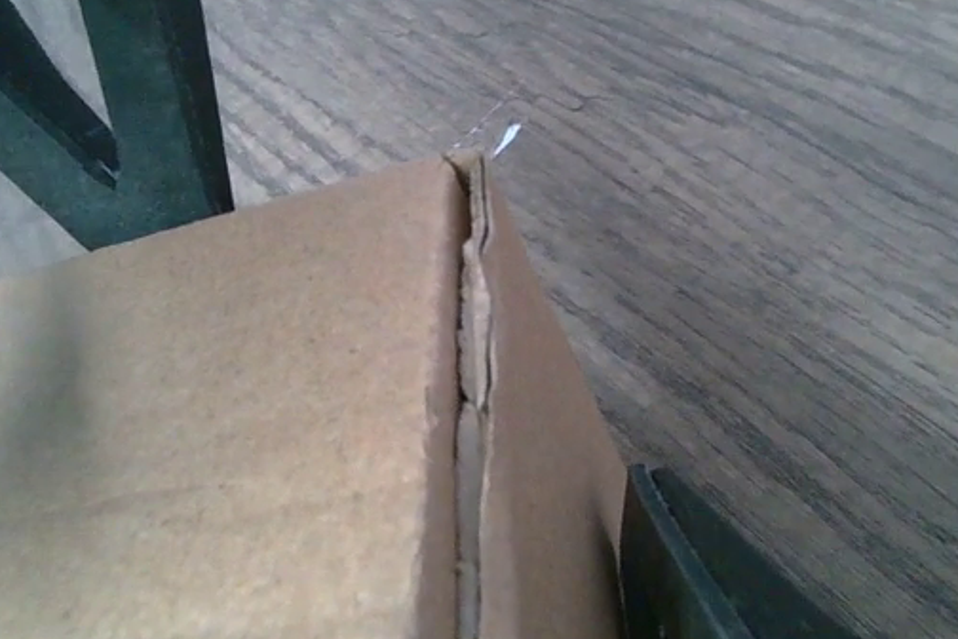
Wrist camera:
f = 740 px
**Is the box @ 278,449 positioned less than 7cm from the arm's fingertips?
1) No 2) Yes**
2

